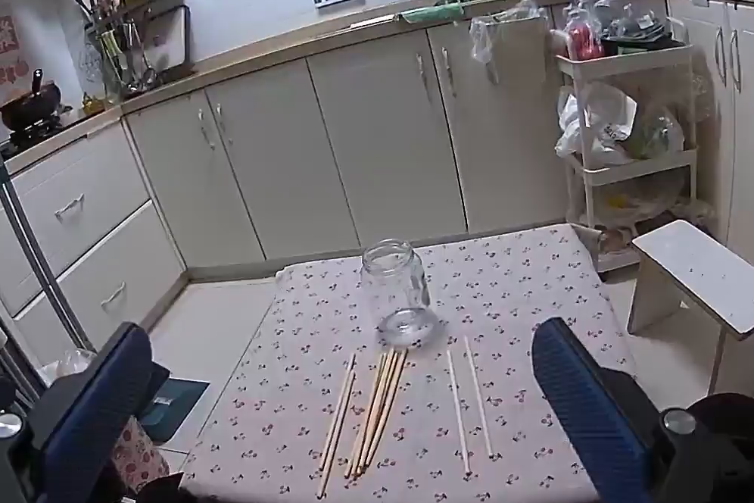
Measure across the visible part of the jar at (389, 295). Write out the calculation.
Actual size: about 8.5 cm
Edge pixels: (364, 303), (427, 285)
Size in the image = sqrt((427 - 364)^2 + (303 - 285)^2) = 66 px
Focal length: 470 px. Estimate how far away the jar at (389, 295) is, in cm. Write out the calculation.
Distance from the camera = focal length * actual size / size in the image = 470 * 8.5 / 66 = 60.5 cm
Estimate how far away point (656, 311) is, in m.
0.919
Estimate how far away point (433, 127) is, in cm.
137.3
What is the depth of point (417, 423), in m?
0.462
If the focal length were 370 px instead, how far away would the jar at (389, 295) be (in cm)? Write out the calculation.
Distance from the camera = focal length * actual size / size in the image = 370 * 8.5 / 66 = 47.7 cm
